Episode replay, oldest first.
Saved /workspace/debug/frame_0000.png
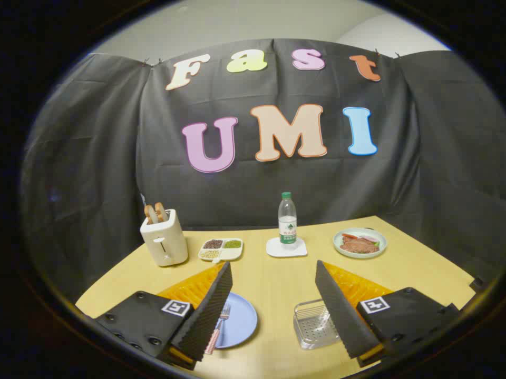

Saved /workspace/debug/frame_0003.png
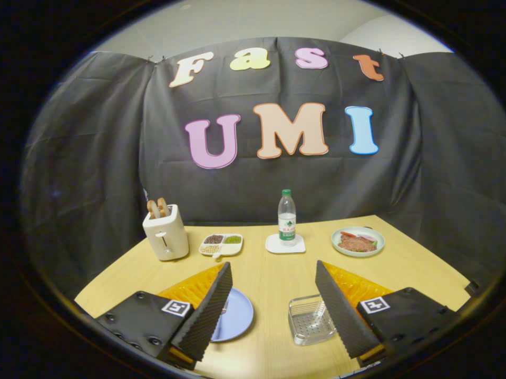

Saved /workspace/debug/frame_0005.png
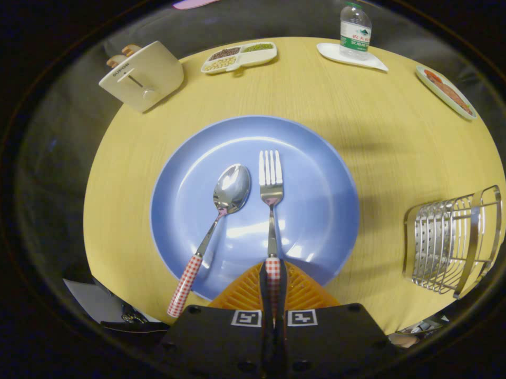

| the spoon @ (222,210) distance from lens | 17.0 cm. |
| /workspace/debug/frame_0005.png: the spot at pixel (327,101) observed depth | 18.8 cm. |
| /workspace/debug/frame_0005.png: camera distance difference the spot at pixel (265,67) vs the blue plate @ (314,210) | 9.3 cm. |
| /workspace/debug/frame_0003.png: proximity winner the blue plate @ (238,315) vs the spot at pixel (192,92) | The blue plate @ (238,315). |
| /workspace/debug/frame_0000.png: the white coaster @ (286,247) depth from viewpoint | 55.9 cm. |
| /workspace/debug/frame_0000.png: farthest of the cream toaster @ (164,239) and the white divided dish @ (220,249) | The white divided dish. |
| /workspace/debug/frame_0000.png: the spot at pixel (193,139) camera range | 87.9 cm. |
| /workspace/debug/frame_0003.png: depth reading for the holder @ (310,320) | 23.5 cm. |
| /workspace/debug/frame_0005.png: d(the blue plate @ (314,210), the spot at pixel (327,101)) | 17.0 cm. |
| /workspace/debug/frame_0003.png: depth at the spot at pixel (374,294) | 6.4 cm. |
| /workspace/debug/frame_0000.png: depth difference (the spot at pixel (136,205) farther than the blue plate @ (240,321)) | 67.2 cm. |
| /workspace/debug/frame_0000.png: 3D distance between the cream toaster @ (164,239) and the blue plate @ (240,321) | 35.8 cm. |
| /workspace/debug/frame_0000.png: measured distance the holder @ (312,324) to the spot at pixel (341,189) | 77.7 cm. |
